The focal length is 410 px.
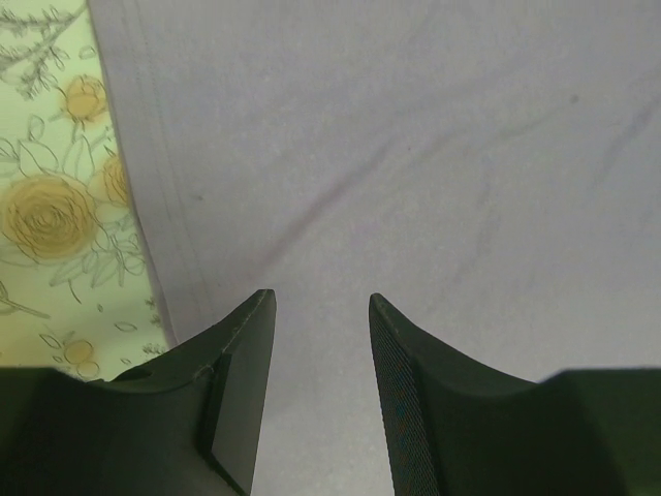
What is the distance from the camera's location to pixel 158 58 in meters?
0.187

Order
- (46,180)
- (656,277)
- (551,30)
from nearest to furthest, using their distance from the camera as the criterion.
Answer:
(46,180)
(551,30)
(656,277)

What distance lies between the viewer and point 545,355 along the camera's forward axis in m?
0.276

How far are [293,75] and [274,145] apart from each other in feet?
0.119

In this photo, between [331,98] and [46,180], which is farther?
[331,98]

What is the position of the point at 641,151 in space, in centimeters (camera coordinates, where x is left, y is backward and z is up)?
(-21.9, -27.5, 6.9)

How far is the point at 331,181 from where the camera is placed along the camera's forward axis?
217mm

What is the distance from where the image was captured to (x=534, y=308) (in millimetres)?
267

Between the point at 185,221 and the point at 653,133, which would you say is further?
the point at 653,133

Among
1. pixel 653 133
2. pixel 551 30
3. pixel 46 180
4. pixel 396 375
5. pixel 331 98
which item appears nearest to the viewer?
pixel 396 375

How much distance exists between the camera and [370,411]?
243 millimetres

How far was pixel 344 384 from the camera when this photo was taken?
236 millimetres

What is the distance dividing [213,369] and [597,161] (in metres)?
0.288

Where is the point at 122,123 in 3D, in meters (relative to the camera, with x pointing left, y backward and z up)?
(0.093, -0.187, 0.059)

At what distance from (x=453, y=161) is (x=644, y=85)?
155mm

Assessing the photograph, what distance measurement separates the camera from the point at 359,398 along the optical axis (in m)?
0.240

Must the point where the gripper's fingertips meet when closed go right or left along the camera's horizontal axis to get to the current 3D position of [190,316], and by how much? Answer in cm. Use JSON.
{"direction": "left", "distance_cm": 6.6}

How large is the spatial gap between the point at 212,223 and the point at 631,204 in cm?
28.1

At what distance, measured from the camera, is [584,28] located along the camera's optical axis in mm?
249

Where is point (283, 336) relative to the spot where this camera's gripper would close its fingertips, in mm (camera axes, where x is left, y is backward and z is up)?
(20, -72, -28)

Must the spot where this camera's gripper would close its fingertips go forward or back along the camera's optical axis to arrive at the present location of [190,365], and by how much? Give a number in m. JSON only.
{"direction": "back", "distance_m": 0.070}

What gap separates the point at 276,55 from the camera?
0.202 meters

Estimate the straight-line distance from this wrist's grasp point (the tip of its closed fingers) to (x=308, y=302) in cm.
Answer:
7.4

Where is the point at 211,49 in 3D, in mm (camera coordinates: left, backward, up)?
(53, -193, 97)

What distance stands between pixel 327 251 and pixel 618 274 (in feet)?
0.711

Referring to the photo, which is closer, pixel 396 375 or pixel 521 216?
pixel 396 375

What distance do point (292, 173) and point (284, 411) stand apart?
132 mm
